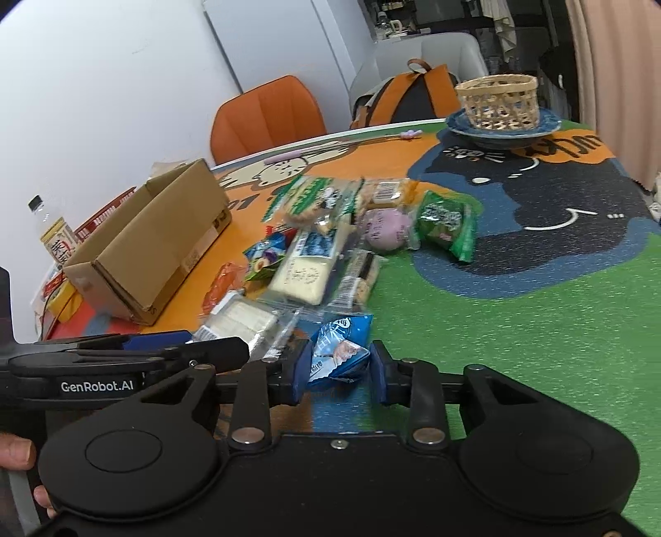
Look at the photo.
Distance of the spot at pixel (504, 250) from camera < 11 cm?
nope

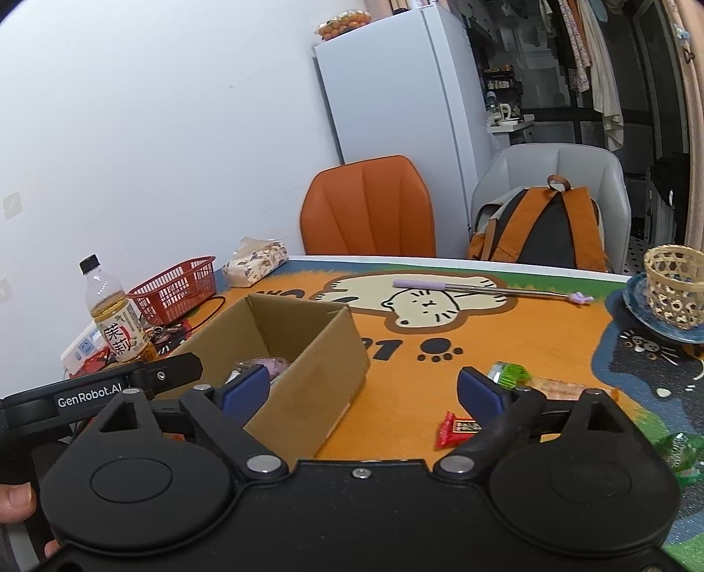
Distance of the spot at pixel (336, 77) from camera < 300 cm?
yep

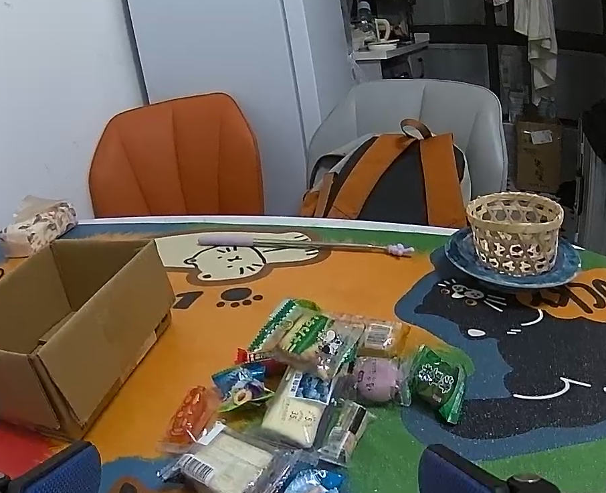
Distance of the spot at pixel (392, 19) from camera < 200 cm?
nope

